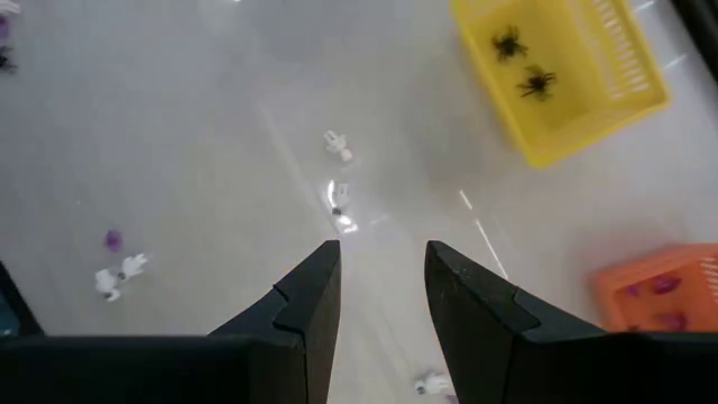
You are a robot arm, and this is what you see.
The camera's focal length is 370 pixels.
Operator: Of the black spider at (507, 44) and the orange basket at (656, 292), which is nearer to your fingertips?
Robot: The black spider.
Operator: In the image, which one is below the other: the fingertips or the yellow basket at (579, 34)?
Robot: The fingertips.
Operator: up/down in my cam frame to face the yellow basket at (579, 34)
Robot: Up.
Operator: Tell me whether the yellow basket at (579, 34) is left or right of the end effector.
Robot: Right.
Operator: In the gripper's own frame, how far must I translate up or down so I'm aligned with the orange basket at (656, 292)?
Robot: Down 13.9 cm.
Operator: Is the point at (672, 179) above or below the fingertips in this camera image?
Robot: Above.
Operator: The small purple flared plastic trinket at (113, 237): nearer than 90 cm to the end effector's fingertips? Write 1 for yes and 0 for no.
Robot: 1
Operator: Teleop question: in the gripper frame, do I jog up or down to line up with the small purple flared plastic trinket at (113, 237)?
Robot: Down.
